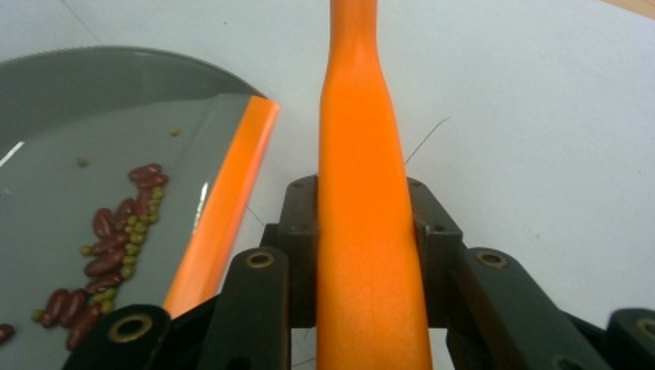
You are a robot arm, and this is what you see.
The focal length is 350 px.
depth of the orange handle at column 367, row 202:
3.4in
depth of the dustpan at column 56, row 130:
7.6in
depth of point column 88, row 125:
7.9in
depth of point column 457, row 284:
2.9in
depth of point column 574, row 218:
6.3in
